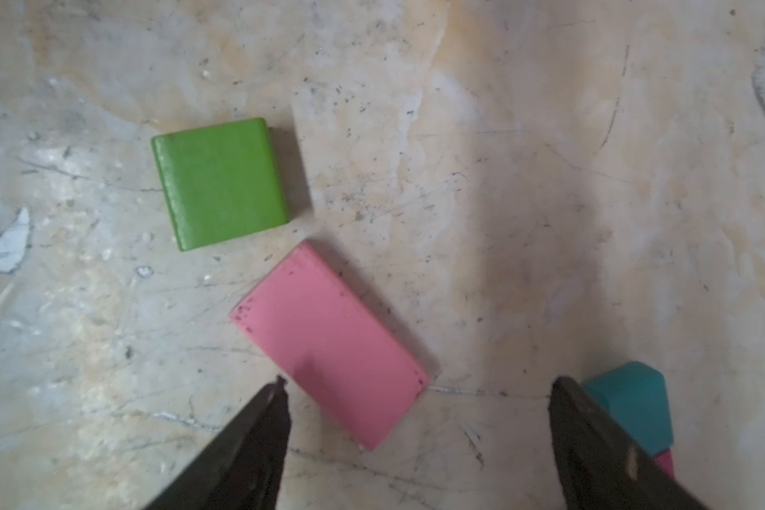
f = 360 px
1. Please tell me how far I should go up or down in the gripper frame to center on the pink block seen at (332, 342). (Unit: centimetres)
0.4 cm up
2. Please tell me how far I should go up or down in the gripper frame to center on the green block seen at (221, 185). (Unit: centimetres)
4.8 cm up
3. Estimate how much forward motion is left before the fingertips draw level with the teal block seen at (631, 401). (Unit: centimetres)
approximately 3.4 cm
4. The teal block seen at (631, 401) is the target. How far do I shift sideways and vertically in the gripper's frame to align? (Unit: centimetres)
8.6 cm to the right, 4.1 cm down
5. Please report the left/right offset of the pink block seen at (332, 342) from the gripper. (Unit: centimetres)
2.5 cm to the left
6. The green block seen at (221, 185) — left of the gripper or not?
yes
